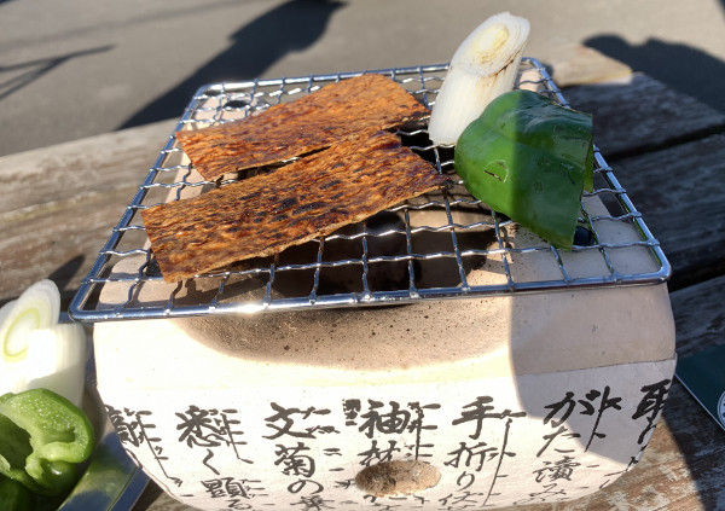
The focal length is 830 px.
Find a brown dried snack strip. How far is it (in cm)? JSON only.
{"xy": [286, 204], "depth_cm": 27.0}
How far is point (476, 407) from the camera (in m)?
0.24
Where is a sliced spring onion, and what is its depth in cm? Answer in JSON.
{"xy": [477, 75], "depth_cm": 29.3}
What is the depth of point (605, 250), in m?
0.25
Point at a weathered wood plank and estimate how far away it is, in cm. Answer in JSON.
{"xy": [683, 204], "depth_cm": 38.6}
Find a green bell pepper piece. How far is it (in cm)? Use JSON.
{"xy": [529, 162], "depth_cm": 24.7}
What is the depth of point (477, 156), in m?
0.26
